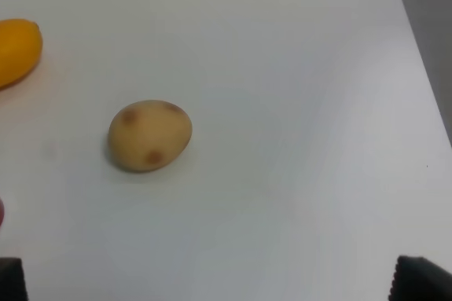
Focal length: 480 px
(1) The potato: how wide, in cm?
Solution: 7.3
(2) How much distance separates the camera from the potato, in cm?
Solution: 40.9
